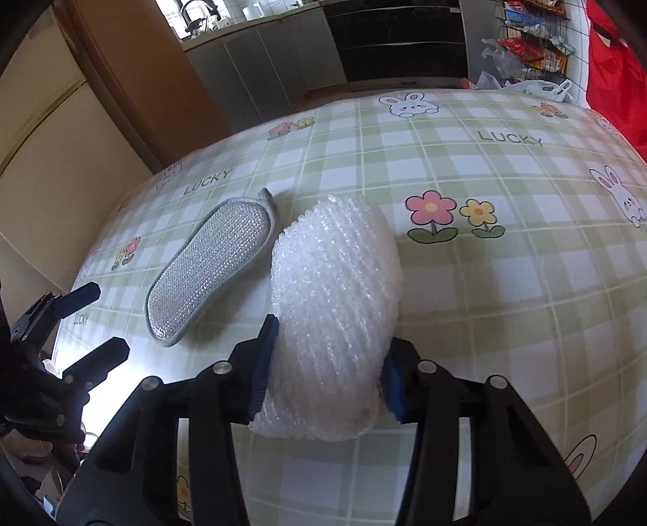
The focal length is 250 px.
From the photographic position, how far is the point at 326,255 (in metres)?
0.124

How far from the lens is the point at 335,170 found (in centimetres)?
24.0

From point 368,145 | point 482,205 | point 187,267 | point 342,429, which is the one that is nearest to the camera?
point 342,429

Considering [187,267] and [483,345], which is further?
[187,267]

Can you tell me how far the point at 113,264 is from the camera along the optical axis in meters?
0.308

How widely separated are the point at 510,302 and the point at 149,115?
0.898 meters

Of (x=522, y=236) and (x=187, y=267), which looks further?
(x=187, y=267)

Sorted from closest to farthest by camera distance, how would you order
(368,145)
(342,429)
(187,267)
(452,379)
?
1. (452,379)
2. (342,429)
3. (187,267)
4. (368,145)

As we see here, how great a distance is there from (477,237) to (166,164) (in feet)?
2.877

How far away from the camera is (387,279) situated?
111mm

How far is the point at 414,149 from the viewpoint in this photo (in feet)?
0.747

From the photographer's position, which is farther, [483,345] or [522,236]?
[522,236]

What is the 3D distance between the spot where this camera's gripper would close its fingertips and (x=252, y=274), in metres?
0.091

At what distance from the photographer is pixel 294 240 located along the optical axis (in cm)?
14.0

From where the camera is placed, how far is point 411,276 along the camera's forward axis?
0.507 feet

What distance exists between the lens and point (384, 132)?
0.260 m

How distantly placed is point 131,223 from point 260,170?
0.973 feet

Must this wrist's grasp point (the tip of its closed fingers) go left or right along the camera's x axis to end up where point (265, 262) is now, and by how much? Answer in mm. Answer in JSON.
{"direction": "left", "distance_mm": 48}

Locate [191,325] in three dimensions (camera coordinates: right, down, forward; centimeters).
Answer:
(-10.2, 5.1, 16.7)

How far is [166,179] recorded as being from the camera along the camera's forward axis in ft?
1.344

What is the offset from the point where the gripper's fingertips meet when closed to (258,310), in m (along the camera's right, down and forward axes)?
(-0.049, 0.001, 0.046)

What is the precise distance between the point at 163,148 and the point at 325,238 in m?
0.782

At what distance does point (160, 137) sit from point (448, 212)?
817 millimetres

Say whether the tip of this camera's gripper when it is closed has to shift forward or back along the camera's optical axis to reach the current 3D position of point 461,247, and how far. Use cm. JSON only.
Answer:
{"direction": "forward", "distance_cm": 2.5}

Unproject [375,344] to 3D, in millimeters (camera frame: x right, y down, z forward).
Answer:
(21, 35, 96)

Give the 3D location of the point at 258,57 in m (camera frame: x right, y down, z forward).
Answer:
(-0.377, -1.154, 1.038)

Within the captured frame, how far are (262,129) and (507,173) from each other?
36.9 centimetres
